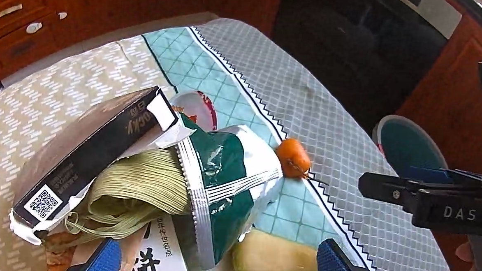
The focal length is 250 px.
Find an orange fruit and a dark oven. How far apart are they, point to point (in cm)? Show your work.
Orange fruit: at (292, 151), depth ≈ 25.9 cm
Dark oven: at (360, 12), depth ≈ 55.8 cm
Difference across the image ≈ 58.2 cm
Depth difference = 55.8 - 25.9 = 29.9 cm
Total distance = sqrt(difference across the image^2 + depth difference^2) = sqrt(58.2^2 + 29.9^2) = 65.4 cm
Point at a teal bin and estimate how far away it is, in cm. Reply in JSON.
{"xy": [409, 148], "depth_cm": 47.1}
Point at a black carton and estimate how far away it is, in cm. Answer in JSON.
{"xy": [88, 156], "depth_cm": 11.5}
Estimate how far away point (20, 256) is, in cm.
18.5
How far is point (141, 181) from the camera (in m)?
0.13
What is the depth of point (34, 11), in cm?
72.2
